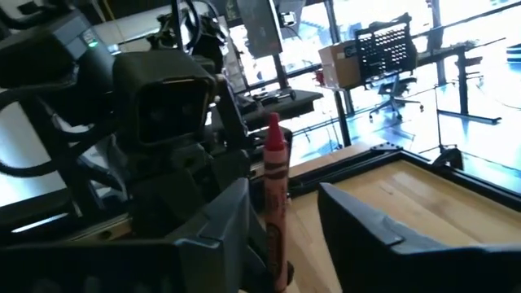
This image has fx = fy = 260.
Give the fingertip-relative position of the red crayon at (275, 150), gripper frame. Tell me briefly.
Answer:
0.7 cm left, 2.2 cm up and 0.9 cm back.
